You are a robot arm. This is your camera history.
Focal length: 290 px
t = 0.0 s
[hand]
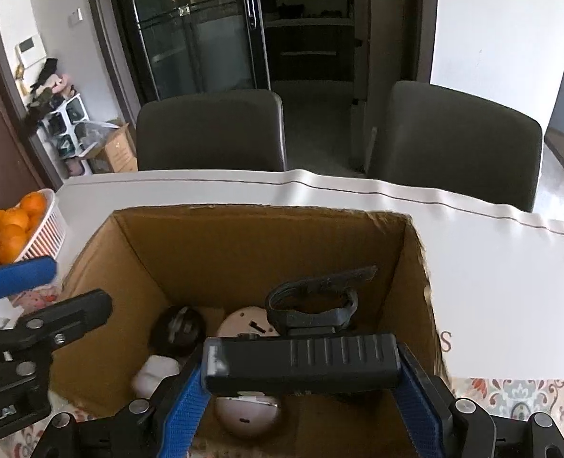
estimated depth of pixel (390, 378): 8 cm
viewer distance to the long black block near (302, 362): 9 cm
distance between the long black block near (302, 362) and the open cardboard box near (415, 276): 10 cm
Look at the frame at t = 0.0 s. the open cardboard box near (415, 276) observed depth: 15 cm
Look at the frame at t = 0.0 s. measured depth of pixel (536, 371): 20 cm
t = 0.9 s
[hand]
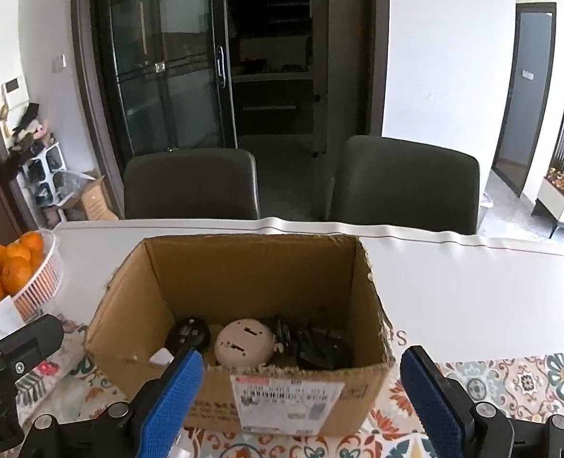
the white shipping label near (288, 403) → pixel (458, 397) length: 15 cm
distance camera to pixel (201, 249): 30 cm
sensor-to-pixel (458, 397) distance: 7 cm
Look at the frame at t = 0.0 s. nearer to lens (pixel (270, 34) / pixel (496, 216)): pixel (496, 216)
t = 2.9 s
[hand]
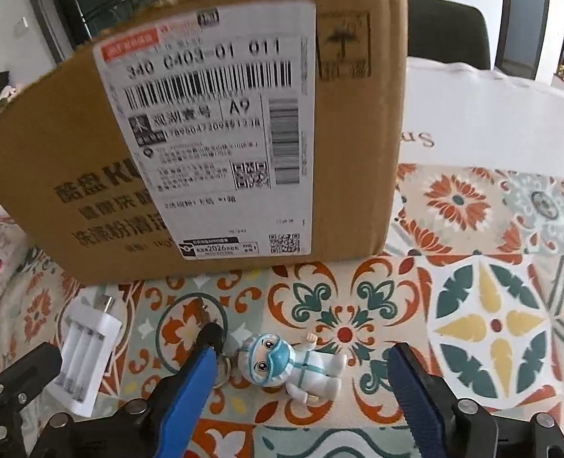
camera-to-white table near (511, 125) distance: 25 cm
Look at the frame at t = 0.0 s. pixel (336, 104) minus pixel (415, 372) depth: 237 cm
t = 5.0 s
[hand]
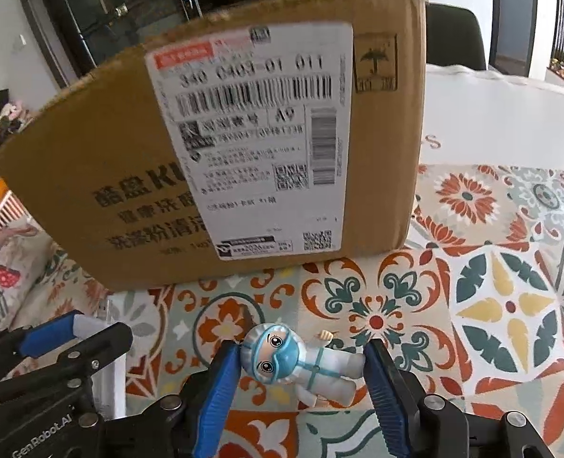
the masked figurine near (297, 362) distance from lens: 10 cm
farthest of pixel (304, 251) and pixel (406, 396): pixel (304, 251)
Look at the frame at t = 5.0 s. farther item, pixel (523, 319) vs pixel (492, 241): pixel (492, 241)
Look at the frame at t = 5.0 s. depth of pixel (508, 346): 12 cm
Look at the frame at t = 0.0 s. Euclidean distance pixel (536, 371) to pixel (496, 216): 25 cm
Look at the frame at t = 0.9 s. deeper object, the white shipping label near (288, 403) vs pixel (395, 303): pixel (395, 303)
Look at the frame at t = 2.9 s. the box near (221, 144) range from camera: 11 cm
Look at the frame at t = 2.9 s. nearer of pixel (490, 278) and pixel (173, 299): pixel (490, 278)
